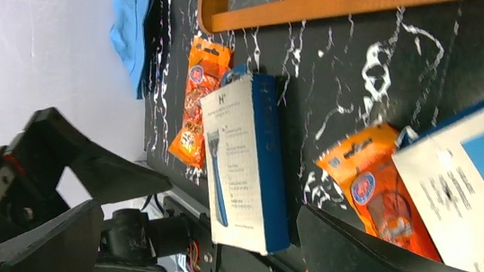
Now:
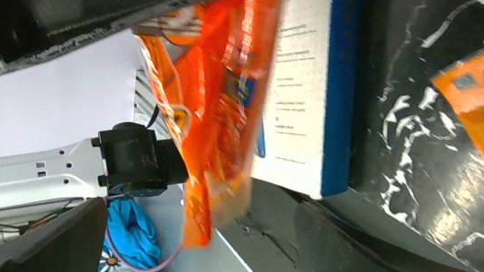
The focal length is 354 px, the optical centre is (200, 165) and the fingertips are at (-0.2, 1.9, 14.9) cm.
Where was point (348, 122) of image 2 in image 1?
[281, 194]
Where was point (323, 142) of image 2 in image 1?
[262, 210]
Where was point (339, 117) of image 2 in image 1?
[273, 191]
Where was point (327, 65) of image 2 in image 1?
[257, 154]
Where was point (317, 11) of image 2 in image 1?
[246, 118]
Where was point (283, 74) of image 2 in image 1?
[231, 163]
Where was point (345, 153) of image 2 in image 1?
[283, 217]
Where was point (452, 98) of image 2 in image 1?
[332, 173]
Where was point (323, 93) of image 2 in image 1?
[257, 175]
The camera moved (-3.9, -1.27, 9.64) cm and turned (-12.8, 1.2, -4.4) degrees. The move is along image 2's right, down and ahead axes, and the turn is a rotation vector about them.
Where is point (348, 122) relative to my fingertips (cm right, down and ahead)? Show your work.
In image 1: (281, 194)
Lens distortion: small
Without the rotation = (281, 194) rotated by (12.8, -1.2, 4.4) degrees = (274, 121)
Disparity in x = 274 - 348 = -74 px
Pixels from centre = 274 - 200 = 74 px
Depth = (focal length × move right - pixels from centre × move ahead) / disparity = (354 × (-3.9) - 74 × 9.64) / (-74) = (-1380.6 - 713.36) / (-74) = -2093.96 / (-74) = 28.3 cm
Right of the camera = (x - centre x) × depth / focal length = (348 - 200) × 28.3 / 354 = 11.8 cm
Down from the camera = (y - centre y) × depth / focal length = (122 - 165) × 28.3 / 354 = -3.4 cm
From the fingertips = (right, down, depth) - fingertips = (11.8, -3.4, 28.3) - (-0.2, 1.9, 14.9) = (12.0, -5.3, 13.4) cm
Between the fingers? no
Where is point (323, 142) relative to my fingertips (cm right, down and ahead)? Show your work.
In image 1: (262, 210)
Lens distortion: small
Without the rotation = (262, 210) rotated by (12.8, -1.2, 4.4) degrees = (254, 135)
Disparity in x = 254 - 323 = -69 px
Pixels from centre = 254 - 200 = 54 px
Depth = (focal length × move right - pixels from centre × move ahead) / disparity = (354 × (-3.9) - 54 × 9.64) / (-69) = (-1380.6 - 520.56) / (-69) = -1901.16 / (-69) = 27.6 cm
Right of the camera = (x - centre x) × depth / focal length = (323 - 200) × 27.6 / 354 = 9.6 cm
Down from the camera = (y - centre y) × depth / focal length = (142 - 165) × 27.6 / 354 = -1.8 cm
From the fingertips = (right, down, depth) - fingertips = (9.6, -1.8, 27.6) - (-0.2, 1.9, 14.9) = (9.8, -3.7, 12.7) cm
Between the fingers? no
